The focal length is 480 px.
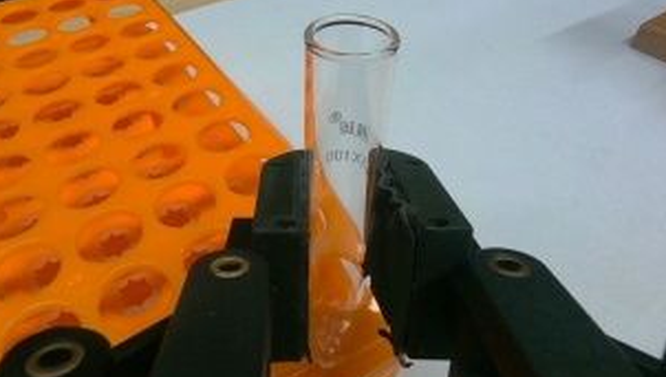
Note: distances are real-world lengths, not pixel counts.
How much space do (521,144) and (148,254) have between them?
18.0 centimetres

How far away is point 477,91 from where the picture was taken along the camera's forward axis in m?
0.264

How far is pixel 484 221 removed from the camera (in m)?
0.200

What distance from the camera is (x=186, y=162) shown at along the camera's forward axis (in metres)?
0.151

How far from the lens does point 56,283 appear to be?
11.8 cm

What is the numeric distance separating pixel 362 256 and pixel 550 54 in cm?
25.3

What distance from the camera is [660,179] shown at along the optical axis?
0.220 metres

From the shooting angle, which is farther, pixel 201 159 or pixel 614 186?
pixel 614 186

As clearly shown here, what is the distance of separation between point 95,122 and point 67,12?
0.098 meters

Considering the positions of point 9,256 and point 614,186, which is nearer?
point 9,256

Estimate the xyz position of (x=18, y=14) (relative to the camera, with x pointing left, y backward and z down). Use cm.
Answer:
(15.4, -22.0, -8.5)

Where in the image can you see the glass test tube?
(351, 120)

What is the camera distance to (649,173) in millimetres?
223

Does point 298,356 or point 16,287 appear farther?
point 16,287

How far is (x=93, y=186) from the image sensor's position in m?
0.143

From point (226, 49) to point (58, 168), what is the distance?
6.42 inches

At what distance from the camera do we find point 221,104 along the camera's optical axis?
17.3 centimetres

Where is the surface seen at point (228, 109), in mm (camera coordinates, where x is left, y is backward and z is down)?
(38, -171, -29)
